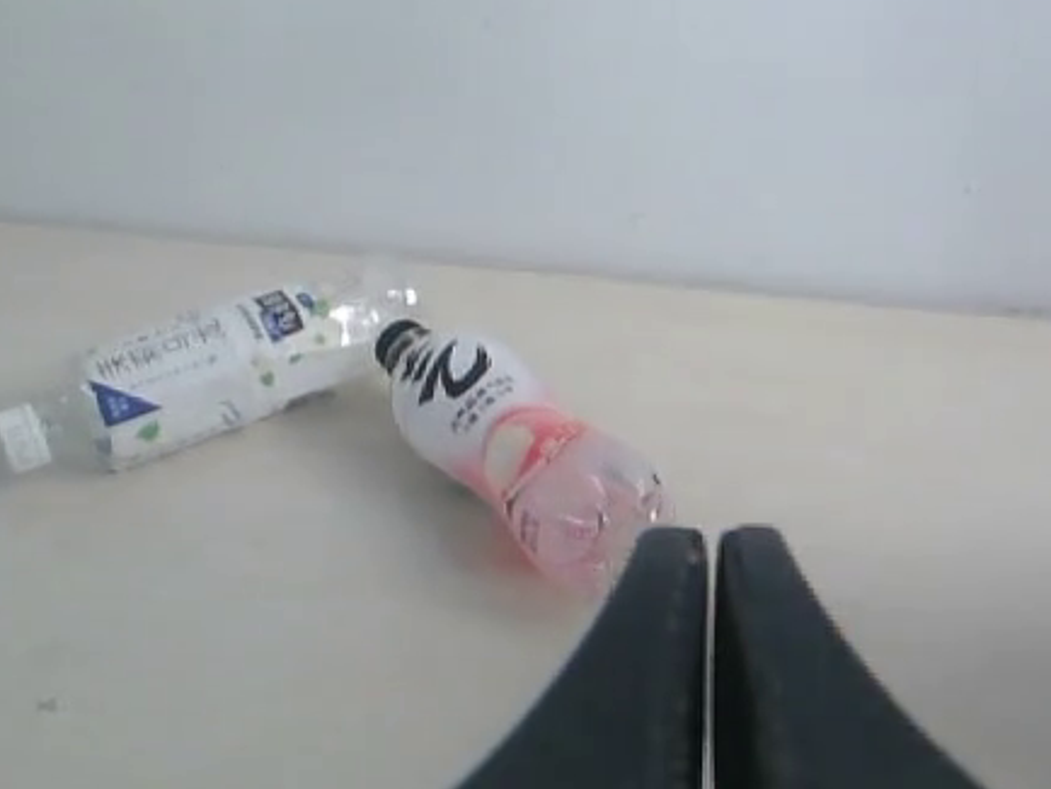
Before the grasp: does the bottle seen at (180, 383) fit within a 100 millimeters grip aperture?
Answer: Yes
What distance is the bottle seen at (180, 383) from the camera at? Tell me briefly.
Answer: I'd estimate 597 millimeters.
